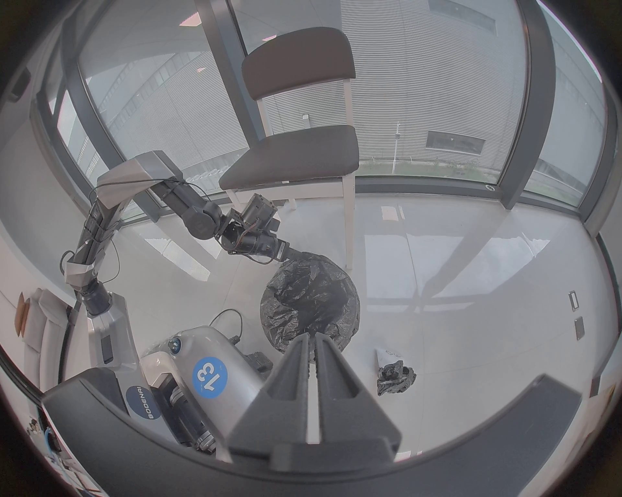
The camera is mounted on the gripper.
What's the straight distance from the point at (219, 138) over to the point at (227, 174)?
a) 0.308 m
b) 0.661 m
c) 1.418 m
b

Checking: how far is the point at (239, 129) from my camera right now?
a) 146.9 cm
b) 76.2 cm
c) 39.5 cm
b

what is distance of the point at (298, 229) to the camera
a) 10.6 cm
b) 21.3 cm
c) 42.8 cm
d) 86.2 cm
d

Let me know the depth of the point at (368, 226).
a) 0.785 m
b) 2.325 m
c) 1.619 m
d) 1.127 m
a

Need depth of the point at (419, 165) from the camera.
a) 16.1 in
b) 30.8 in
b

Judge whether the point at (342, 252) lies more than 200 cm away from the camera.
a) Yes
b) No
b

